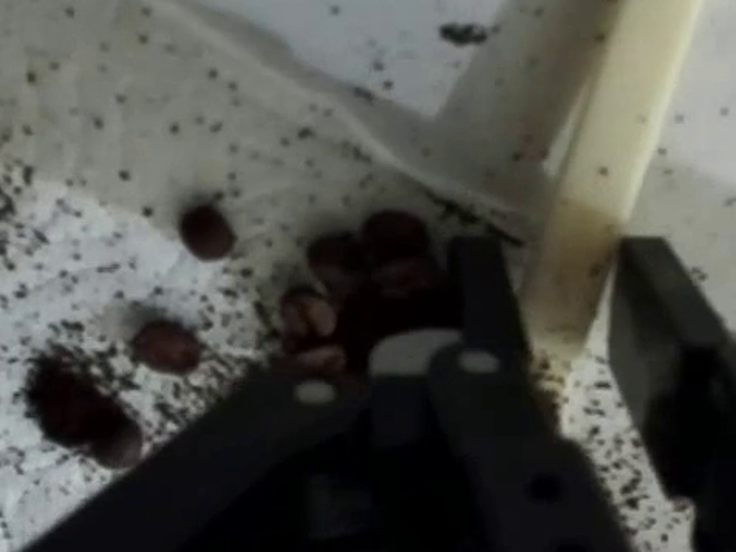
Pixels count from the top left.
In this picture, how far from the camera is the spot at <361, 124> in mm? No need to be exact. 167 mm
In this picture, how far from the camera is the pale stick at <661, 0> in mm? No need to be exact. 158 mm
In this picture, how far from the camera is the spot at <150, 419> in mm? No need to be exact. 188 mm
